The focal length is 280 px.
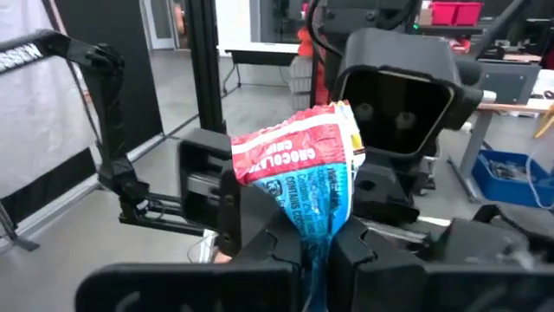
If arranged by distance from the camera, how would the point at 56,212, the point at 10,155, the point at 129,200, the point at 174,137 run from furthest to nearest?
1. the point at 174,137
2. the point at 56,212
3. the point at 10,155
4. the point at 129,200

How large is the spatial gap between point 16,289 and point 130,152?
4.950 feet

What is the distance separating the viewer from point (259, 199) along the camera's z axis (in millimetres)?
117

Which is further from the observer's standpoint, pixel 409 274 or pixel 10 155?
pixel 10 155

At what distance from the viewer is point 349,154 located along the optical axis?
0.077 metres

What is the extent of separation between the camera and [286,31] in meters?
4.561

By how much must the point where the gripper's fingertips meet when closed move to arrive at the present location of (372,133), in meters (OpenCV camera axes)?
(0.038, -0.031, 0.033)

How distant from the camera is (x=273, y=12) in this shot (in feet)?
14.561

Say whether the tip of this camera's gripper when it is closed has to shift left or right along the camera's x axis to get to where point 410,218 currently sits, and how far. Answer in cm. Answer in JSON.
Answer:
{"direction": "right", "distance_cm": 5.4}

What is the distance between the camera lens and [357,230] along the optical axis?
0.073 metres

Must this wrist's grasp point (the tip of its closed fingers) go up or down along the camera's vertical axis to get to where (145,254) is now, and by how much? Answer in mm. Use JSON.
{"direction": "down", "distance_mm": 588}

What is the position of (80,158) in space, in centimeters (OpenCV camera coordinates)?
(-160.0, 0.9, 223.2)

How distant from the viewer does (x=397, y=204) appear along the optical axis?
132mm

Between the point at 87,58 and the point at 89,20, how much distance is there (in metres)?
2.210

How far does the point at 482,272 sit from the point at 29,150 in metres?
2.511

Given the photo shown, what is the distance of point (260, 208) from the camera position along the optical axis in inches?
4.64

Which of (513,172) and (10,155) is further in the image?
(513,172)

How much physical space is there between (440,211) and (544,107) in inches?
35.13

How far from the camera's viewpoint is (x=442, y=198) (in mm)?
2156

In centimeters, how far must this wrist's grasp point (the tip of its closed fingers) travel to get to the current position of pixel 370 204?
4.3

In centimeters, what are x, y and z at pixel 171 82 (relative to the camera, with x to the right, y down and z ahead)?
(-187.4, -130.8, 490.1)

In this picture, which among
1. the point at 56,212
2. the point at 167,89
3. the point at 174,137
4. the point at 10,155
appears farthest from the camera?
the point at 167,89

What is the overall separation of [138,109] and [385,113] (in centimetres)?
312.4

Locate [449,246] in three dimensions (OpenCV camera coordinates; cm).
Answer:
(7.4, 3.9, 11.9)

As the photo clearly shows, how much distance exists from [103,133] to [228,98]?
3.741 meters

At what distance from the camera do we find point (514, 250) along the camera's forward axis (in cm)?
10.1

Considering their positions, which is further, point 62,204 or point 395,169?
point 62,204
